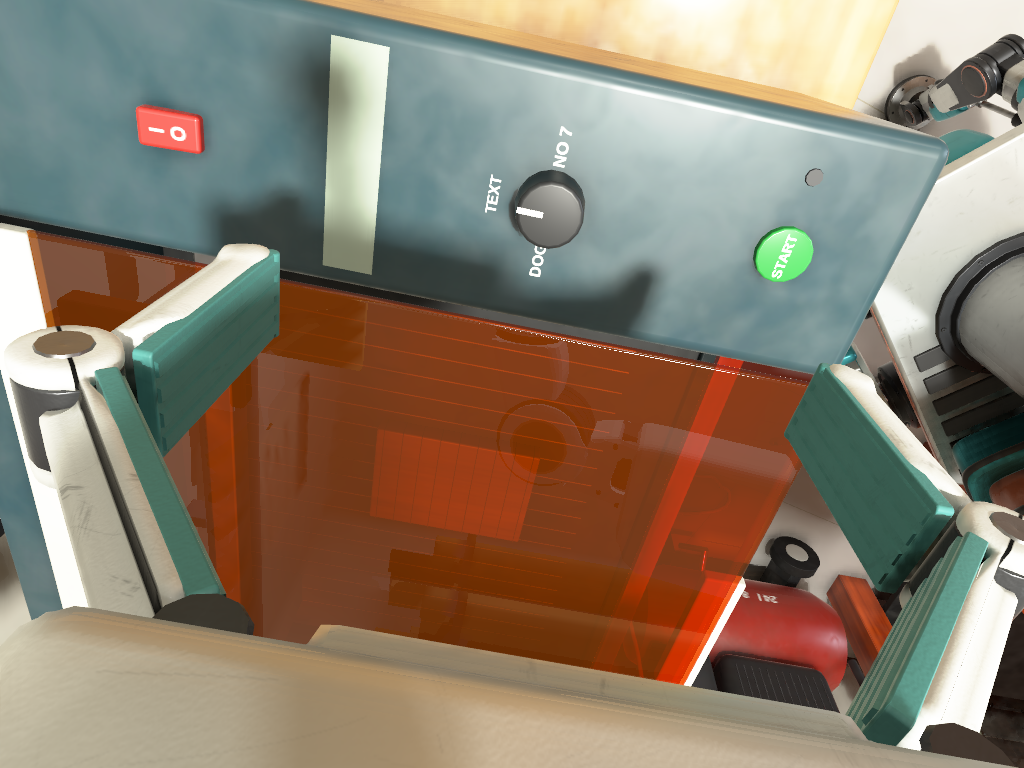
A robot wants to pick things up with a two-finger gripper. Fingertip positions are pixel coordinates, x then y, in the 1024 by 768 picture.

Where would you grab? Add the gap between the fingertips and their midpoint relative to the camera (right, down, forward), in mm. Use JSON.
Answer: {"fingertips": [[172, 85], [173, 168]], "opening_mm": 35, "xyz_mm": [-149, -112, 277]}

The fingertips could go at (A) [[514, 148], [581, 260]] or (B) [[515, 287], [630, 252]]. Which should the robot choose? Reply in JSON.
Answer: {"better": "A", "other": "misses"}

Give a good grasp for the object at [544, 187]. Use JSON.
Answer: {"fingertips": [[494, 209], [606, 205]]}

